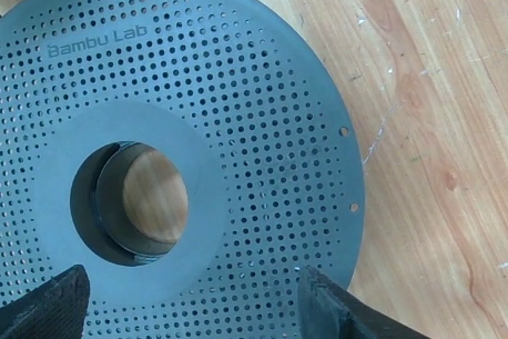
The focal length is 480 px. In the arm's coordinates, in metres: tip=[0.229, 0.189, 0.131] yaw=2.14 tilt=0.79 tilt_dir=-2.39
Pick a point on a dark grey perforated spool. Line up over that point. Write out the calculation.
Dark grey perforated spool: pixel (140, 55)
Going straight down, the gripper lands at: (222, 251)
Error right in the image ≈ -0.035 m
Error up in the image ≈ 0.081 m
Image right, in the arm's axes = (cos(yaw), sin(yaw)) = (cos(2.14), sin(2.14)) = (-0.539, 0.842)
Image up, in the arm's axes = (-sin(yaw), cos(yaw)) = (-0.842, -0.539)
Move = error right · image right + error up · image up = -0.035 · (-0.539, 0.842) + 0.081 · (-0.842, -0.539) = (-0.049, -0.073) m
Goal = tip + move = (0.229, 0.189) + (-0.049, -0.073) = (0.180, 0.116) m
Distance to move = √((-0.049)² + (-0.073)²) = 0.088 m
Already lined up (within 0.02 m)? 0.088 ≥ 0.02, so no
